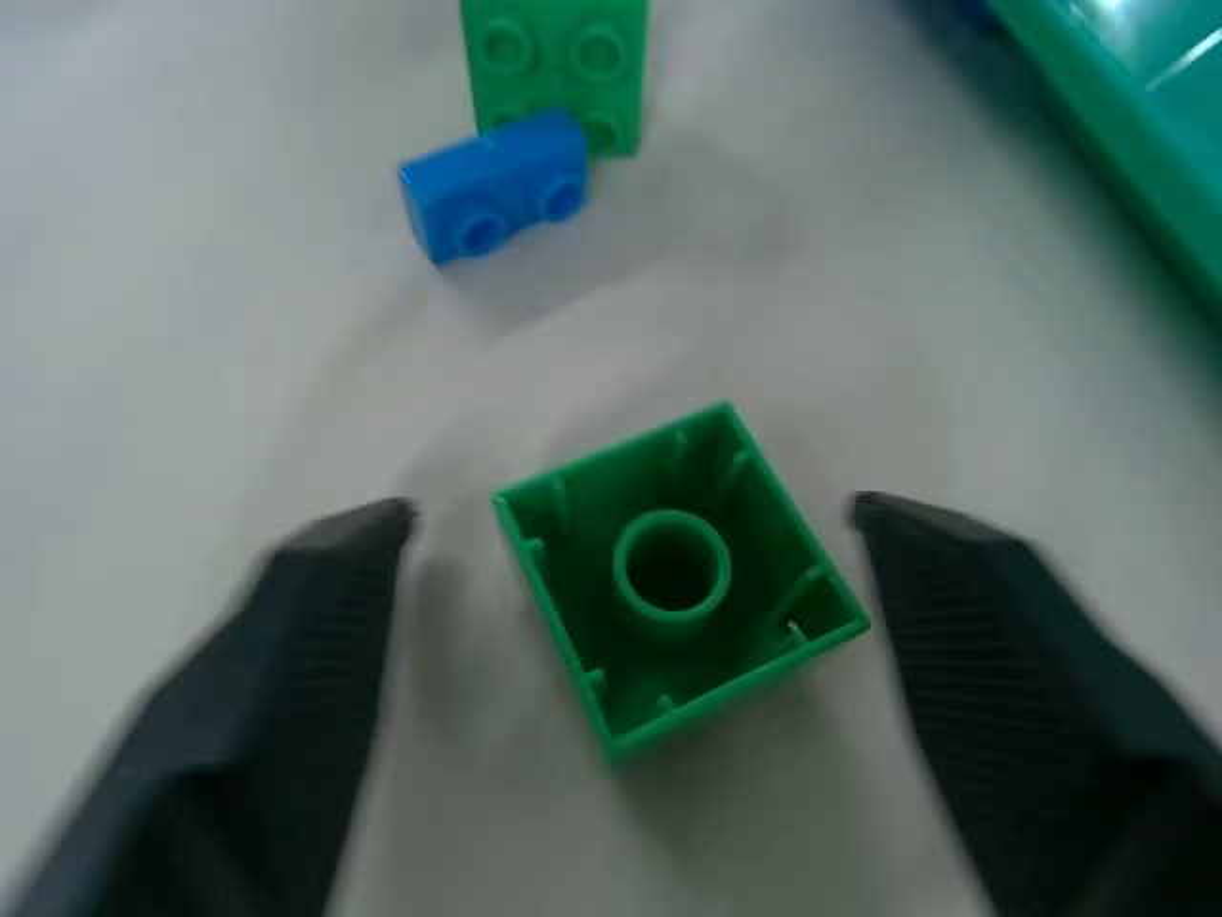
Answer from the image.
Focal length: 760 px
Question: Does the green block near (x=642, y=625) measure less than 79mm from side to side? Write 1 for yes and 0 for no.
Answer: 1

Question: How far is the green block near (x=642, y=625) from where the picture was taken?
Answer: 91mm

